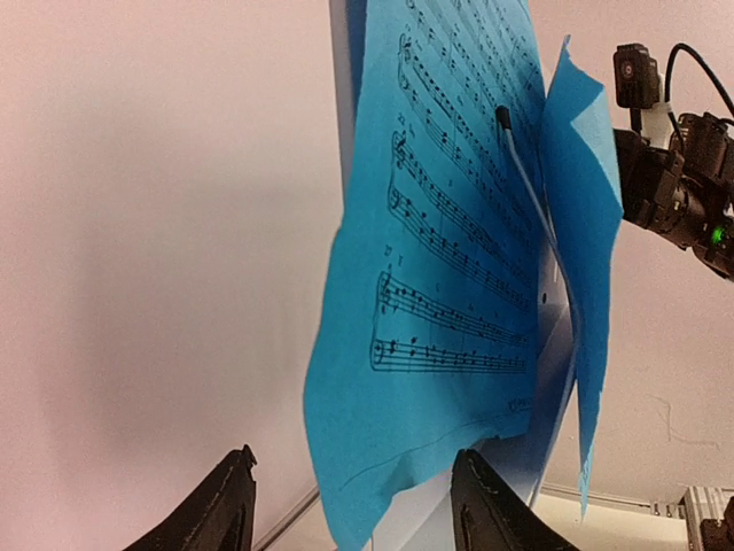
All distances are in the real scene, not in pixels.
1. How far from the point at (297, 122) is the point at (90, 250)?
340mm
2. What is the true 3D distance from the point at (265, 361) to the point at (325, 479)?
476mm
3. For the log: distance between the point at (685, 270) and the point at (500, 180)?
565mm
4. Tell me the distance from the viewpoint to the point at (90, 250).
304mm
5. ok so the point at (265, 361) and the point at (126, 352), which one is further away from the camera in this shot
the point at (265, 361)
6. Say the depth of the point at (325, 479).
89mm
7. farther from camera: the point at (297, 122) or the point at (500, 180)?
the point at (297, 122)
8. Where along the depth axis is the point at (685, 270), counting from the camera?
477mm
